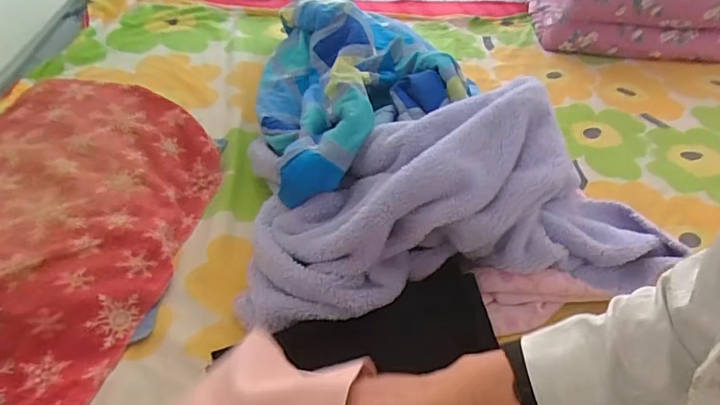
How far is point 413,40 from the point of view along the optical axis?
1.133 m

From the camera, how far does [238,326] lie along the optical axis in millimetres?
689

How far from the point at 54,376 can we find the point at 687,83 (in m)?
1.507

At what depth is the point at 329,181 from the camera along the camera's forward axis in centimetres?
69.0

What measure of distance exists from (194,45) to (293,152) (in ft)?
2.709

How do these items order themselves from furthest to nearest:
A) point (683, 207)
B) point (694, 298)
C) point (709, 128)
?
point (709, 128)
point (683, 207)
point (694, 298)

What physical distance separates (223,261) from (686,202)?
845mm

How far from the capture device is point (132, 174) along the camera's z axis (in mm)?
836

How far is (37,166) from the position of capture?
802mm

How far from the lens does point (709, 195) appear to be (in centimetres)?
92.4

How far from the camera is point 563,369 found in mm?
343

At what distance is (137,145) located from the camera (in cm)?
88.5

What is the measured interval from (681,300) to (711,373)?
87mm

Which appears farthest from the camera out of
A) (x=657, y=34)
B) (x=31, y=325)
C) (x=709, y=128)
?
(x=657, y=34)

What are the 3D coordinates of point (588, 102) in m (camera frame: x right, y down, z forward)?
(0.577, -0.252, 1.198)

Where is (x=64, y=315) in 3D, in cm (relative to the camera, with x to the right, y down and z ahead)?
(-35.5, 14.0, 67.2)

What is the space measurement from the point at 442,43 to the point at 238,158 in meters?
0.750

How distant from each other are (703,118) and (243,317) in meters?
1.194

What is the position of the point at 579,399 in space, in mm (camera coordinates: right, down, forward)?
(158, 141, 337)

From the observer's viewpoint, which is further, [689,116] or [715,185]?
[689,116]

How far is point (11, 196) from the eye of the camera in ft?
2.532

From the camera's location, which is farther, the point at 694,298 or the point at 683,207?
the point at 683,207

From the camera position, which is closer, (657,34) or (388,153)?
(388,153)
